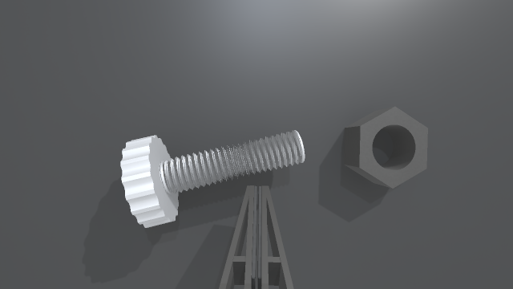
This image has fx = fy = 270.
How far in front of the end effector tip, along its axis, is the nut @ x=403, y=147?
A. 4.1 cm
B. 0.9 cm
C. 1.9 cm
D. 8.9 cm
C
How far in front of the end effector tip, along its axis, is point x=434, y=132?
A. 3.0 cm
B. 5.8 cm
A
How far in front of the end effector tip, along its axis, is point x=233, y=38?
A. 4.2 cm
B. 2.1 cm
A
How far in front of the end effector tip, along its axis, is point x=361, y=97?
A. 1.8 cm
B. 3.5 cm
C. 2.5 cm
B
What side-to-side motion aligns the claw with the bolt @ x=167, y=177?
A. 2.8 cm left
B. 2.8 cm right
A
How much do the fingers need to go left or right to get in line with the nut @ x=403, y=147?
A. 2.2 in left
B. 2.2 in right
B
